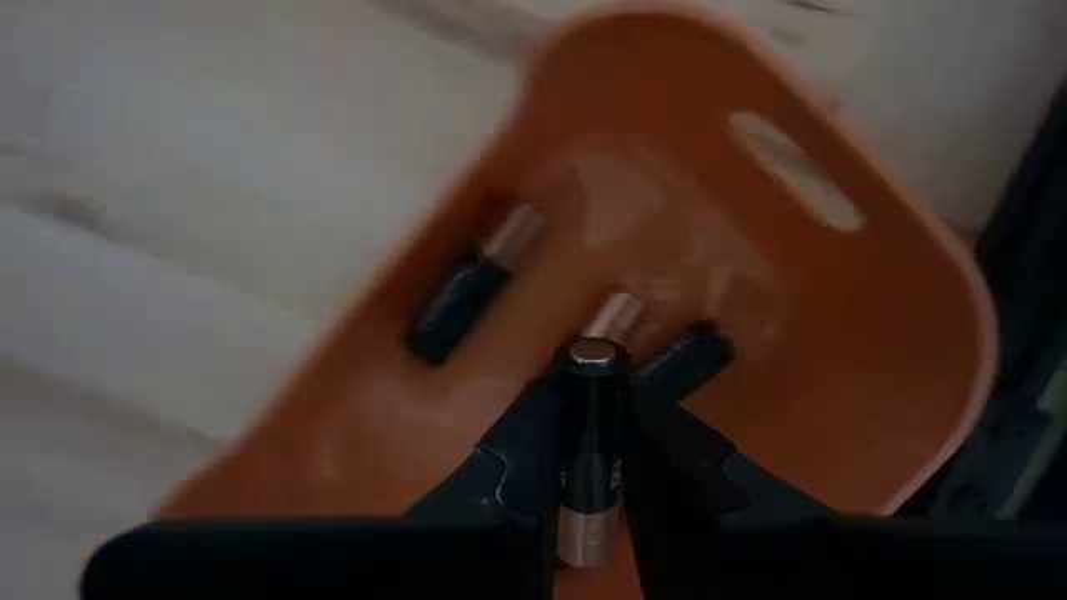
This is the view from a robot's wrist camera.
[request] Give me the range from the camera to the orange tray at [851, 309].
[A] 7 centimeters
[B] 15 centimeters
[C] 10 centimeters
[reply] B
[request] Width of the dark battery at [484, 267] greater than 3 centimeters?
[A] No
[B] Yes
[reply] A
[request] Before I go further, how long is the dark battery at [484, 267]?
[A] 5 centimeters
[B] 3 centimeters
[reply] A
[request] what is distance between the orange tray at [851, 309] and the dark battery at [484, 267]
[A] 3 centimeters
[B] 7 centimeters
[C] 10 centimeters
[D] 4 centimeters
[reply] C
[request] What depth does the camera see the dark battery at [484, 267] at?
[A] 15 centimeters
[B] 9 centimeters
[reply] A
